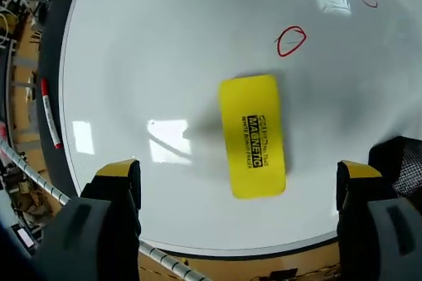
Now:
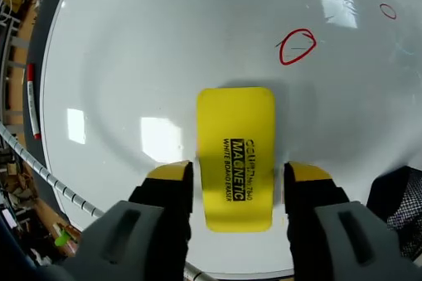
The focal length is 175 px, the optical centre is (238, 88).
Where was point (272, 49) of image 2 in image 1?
[271, 44]
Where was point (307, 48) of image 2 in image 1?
[299, 42]
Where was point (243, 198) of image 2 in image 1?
[261, 164]
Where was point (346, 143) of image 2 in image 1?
[342, 118]
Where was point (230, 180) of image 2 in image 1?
[249, 150]
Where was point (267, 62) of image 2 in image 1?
[267, 55]
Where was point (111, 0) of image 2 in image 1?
[121, 12]
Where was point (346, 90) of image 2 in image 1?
[337, 73]
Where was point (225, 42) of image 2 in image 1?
[232, 42]
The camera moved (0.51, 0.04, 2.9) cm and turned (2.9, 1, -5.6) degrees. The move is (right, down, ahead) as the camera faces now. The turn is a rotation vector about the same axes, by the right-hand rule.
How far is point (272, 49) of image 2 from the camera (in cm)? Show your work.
Same point in image 1: (271, 44)
Lens distortion: small
Without the rotation = (271, 44) rotated by (-2.9, -1, 5.6) degrees = (271, 57)
Disparity in y = 57 - 49 = 8 px, too small to triangulate
Estimated depth ≈ 13.6 cm
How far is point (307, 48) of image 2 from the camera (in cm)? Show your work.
Same point in image 1: (299, 42)
Lens distortion: too large to triangulate
Estimated depth ≈ 13.6 cm
